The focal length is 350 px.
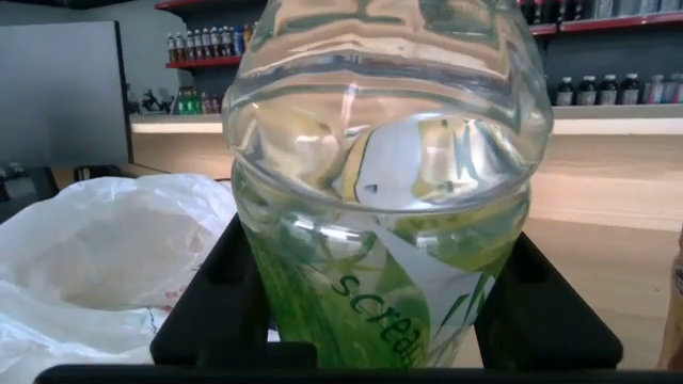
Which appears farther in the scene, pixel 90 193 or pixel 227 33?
pixel 227 33

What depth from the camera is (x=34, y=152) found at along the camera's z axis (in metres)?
0.686

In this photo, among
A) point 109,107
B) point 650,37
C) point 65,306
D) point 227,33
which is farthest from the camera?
point 227,33

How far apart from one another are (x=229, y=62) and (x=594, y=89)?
1.939 m

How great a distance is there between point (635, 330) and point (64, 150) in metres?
0.948

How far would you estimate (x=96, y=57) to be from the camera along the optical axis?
66.2cm

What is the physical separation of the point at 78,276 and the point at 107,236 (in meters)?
0.058

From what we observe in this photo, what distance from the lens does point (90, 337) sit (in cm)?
31.7

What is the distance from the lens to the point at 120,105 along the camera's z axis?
662 millimetres

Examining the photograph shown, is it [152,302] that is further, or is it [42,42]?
[42,42]

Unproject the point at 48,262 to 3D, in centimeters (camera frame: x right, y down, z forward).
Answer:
(-35.0, 8.4, 41.4)

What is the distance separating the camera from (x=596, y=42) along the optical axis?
155.8 centimetres

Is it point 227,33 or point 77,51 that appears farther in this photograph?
point 227,33

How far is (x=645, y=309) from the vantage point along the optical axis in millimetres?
427

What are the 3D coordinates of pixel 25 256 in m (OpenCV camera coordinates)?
(-0.360, 0.073, 0.394)

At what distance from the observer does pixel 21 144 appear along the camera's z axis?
0.690 m

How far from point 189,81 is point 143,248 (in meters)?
2.159

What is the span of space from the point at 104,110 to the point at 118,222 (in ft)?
1.030

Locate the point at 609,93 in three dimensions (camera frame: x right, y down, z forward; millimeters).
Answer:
(1200, -443, 1539)

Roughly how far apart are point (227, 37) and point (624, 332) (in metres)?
2.263

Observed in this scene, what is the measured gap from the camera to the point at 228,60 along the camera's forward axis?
210.5 centimetres

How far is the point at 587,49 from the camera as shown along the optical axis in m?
1.581

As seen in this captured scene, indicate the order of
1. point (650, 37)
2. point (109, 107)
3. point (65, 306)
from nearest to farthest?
point (65, 306)
point (109, 107)
point (650, 37)
